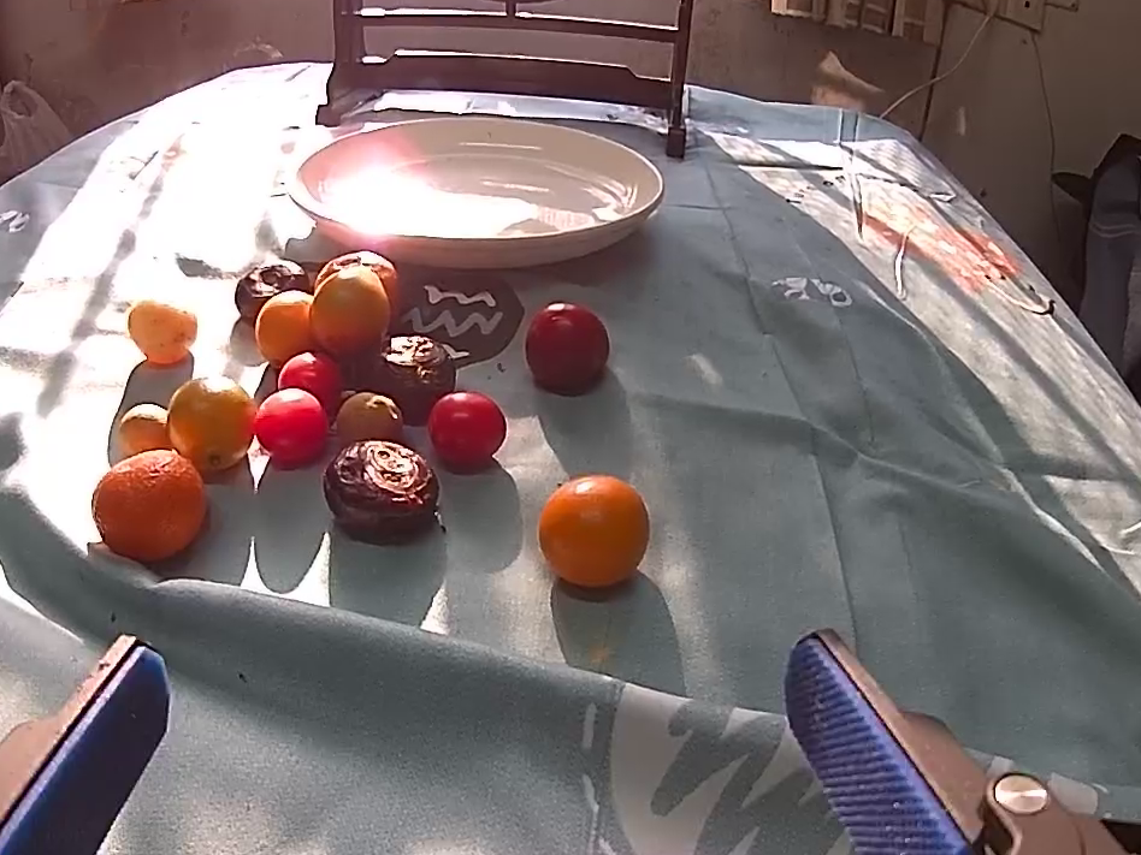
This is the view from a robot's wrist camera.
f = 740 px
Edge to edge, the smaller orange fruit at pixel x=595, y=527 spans 1.5 inches.
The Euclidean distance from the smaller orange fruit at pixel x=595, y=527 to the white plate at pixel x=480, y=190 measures 14.0 inches.
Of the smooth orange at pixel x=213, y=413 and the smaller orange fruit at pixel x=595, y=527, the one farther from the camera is the smooth orange.
